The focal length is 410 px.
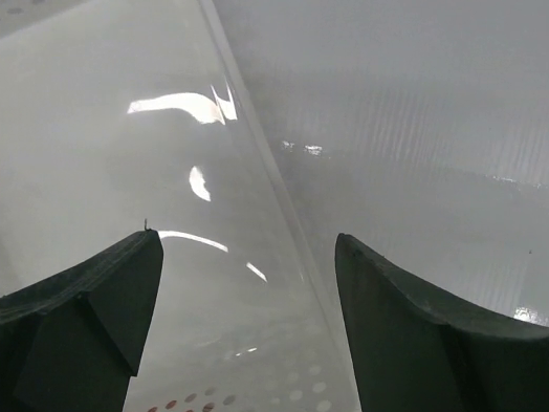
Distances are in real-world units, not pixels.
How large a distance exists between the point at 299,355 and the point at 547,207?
199 millimetres

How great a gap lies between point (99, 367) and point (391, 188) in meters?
0.224

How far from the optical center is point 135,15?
0.828 feet

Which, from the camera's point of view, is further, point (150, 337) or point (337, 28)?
point (150, 337)

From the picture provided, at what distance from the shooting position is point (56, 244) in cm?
28.1

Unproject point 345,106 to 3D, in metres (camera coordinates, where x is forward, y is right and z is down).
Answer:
(0.267, 0.046, -0.065)

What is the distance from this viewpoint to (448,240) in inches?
11.26

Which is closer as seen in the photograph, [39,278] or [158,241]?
[158,241]

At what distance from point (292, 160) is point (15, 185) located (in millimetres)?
191

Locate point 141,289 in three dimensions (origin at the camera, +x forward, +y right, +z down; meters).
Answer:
(0.128, -0.042, 0.026)

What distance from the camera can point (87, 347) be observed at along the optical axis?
0.088 metres

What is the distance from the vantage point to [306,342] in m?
0.299

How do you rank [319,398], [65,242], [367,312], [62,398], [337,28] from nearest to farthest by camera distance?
[62,398]
[367,312]
[337,28]
[65,242]
[319,398]

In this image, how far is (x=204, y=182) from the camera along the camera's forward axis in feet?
0.901

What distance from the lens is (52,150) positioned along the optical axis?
0.268m

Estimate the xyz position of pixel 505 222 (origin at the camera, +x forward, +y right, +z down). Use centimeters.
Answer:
(28.4, 15.7, 1.1)

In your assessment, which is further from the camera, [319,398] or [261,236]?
[319,398]

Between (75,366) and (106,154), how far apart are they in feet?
0.692

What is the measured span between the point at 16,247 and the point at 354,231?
23.8 centimetres

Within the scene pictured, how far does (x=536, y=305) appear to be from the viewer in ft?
0.973

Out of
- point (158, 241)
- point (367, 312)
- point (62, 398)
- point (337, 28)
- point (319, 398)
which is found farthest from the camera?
point (319, 398)

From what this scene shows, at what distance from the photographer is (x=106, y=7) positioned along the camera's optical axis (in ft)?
0.823

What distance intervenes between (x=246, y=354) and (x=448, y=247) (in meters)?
0.162
